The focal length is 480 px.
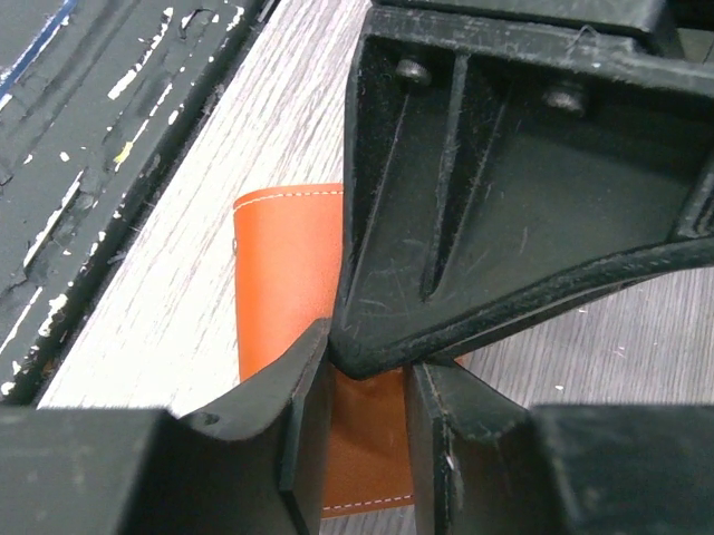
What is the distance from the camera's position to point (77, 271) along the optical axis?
0.569 feet

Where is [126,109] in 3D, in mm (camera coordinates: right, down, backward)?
(-91, -62, -193)

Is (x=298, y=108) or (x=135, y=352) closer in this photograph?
(x=135, y=352)

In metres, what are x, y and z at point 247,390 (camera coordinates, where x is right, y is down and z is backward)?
(-0.020, 0.023, -0.090)

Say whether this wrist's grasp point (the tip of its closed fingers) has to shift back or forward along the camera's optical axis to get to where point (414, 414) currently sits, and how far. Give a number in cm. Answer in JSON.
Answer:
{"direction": "back", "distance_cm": 4.3}

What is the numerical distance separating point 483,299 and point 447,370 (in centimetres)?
1.8

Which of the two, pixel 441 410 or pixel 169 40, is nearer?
pixel 441 410

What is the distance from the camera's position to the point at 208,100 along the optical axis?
0.201 meters

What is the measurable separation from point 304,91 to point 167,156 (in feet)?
0.206

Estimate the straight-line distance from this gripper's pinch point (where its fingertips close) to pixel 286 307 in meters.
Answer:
0.027

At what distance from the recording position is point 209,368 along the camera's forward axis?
171mm

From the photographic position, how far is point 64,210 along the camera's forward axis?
17.9cm

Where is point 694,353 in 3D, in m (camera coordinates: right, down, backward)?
(0.146, 0.037, -0.201)

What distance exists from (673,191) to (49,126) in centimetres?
20.5

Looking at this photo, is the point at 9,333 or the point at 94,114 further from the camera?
the point at 94,114

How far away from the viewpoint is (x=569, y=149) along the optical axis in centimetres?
8.0

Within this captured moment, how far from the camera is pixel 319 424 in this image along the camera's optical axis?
0.350ft

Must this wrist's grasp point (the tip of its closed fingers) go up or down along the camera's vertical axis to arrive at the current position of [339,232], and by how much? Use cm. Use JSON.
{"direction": "up", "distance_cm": 3.2}

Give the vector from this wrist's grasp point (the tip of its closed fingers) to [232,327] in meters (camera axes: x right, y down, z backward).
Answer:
(-0.048, 0.002, -0.027)

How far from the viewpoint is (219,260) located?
182mm

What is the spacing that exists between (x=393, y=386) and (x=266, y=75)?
0.143 meters

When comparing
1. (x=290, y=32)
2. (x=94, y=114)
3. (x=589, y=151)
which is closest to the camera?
(x=589, y=151)

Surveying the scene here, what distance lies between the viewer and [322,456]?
11.4 cm

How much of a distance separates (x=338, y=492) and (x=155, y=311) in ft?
0.293

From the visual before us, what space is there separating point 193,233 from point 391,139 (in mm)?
107

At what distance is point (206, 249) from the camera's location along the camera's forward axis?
0.183 meters

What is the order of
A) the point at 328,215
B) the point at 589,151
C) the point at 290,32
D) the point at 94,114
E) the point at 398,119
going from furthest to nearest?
the point at 290,32
the point at 94,114
the point at 328,215
the point at 398,119
the point at 589,151
